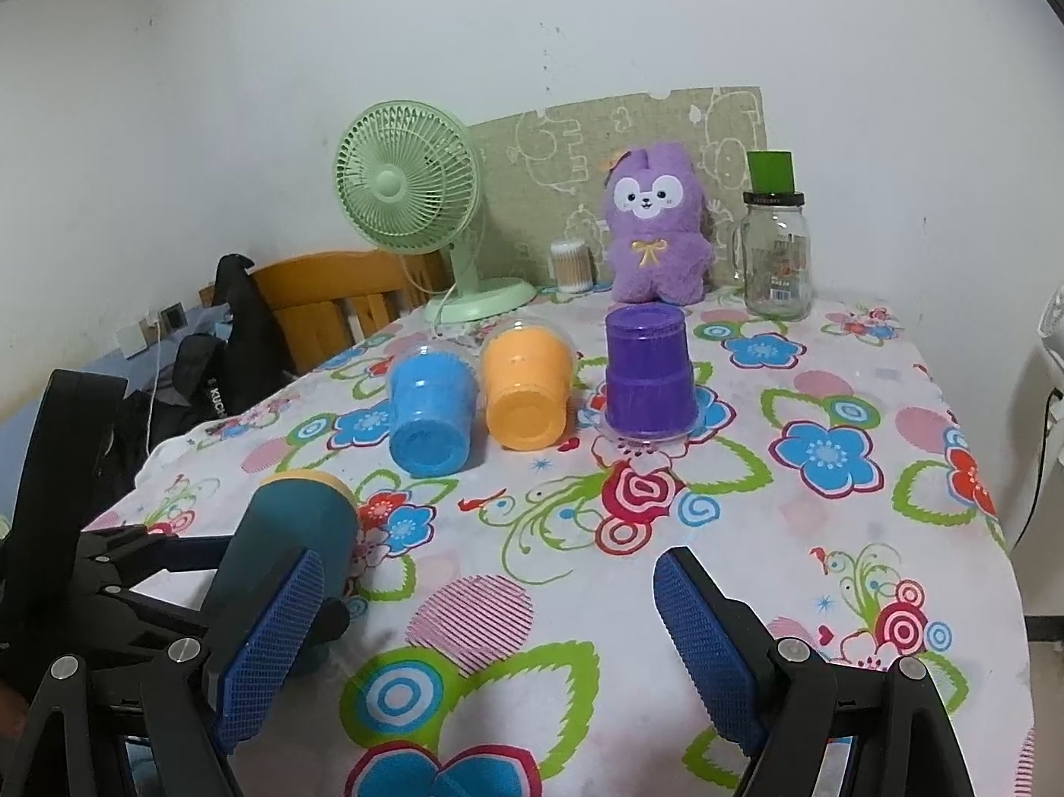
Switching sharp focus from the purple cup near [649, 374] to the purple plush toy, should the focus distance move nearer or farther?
Farther
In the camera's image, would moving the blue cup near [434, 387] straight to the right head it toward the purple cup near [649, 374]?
Yes
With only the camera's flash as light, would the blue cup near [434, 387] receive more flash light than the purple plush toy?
Yes
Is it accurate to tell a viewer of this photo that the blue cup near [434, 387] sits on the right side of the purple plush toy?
No
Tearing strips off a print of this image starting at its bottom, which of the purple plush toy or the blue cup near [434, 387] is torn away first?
The blue cup
